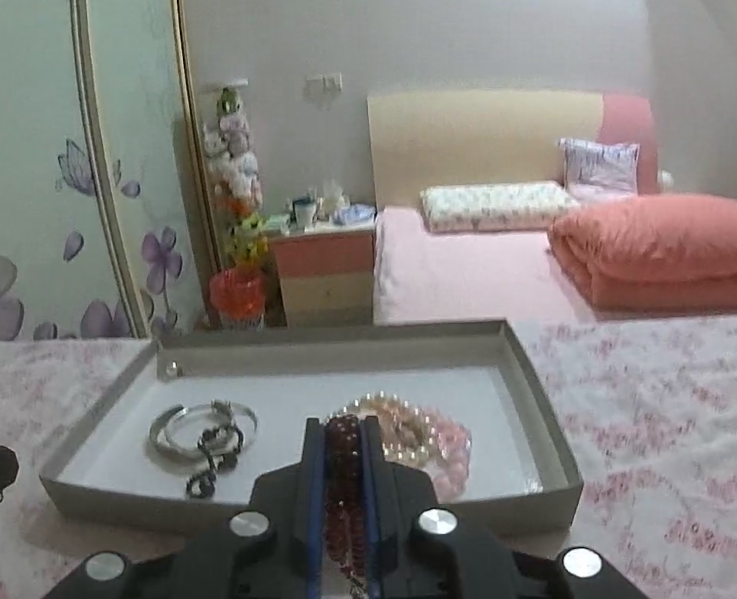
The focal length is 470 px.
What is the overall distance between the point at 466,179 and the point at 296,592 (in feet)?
7.39

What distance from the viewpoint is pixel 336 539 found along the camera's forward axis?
10.7cm

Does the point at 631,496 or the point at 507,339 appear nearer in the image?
the point at 631,496

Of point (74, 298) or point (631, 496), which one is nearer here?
point (631, 496)

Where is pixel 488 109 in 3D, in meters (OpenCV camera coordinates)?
(0.576, -0.899, 2.061)

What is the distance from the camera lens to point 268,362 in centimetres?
41.1

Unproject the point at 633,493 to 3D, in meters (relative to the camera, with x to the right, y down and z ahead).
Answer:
(0.164, 0.116, 0.237)

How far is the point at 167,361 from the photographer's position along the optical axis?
16.37 inches

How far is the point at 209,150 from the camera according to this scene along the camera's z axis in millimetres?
2053

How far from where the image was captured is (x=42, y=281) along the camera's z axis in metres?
1.14

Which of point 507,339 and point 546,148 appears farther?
point 546,148

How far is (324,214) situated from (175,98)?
934 millimetres

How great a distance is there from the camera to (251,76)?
2.10 metres

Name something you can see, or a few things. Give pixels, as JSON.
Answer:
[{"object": "dark red bead bracelet", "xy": [342, 492]}]

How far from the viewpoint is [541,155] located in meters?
2.10

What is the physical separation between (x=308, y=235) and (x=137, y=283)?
29.90 inches

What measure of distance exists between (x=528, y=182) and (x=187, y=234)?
1.66m

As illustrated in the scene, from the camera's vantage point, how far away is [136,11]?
1558mm
